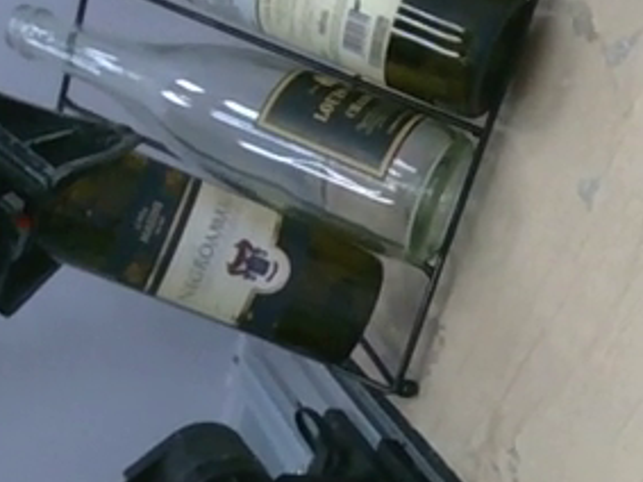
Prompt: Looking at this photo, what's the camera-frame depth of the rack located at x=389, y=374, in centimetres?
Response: About 63.3 centimetres from the camera.

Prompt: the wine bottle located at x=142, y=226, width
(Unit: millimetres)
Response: Looks like 70 millimetres.

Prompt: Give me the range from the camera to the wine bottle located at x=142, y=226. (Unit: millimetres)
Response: 527 millimetres from the camera.

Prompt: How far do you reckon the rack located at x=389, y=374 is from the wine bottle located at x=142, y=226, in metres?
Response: Somewhere around 0.188 metres.

